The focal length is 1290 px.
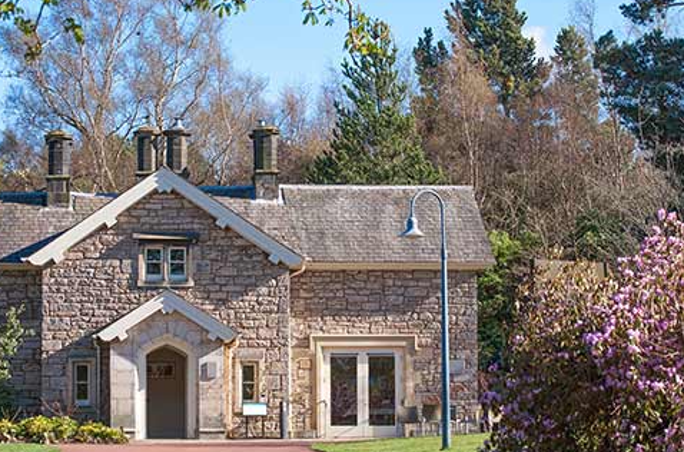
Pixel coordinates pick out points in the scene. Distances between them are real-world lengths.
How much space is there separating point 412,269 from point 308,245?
265 centimetres

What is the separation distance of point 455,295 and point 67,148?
34.5 ft

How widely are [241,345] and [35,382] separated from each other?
16.4ft

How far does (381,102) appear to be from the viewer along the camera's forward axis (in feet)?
154

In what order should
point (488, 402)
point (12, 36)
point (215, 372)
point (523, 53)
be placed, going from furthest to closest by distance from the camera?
point (523, 53), point (12, 36), point (215, 372), point (488, 402)

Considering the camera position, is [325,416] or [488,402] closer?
[488,402]

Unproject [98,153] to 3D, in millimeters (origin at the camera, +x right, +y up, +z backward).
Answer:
(-8959, 2654, -47312)

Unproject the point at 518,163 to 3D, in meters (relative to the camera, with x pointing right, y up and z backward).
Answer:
(6.90, 2.43, -50.58)

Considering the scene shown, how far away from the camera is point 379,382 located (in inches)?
1259

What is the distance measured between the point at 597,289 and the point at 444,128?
3939 cm

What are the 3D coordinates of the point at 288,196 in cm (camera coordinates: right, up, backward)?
(-140, 77, -3371)

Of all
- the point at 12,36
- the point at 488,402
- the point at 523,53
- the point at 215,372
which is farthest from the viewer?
the point at 523,53

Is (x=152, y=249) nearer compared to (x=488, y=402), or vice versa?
(x=488, y=402)

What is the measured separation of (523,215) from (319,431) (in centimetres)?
1874

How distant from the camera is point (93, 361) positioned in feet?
100

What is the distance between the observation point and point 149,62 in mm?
47364

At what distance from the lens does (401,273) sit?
105 ft

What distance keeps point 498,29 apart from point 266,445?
31781 millimetres

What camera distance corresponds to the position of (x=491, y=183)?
50.1 m

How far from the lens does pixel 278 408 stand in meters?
31.1

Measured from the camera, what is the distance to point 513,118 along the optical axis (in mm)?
54030

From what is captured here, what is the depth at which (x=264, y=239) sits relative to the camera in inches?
1207

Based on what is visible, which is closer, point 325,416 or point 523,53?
point 325,416
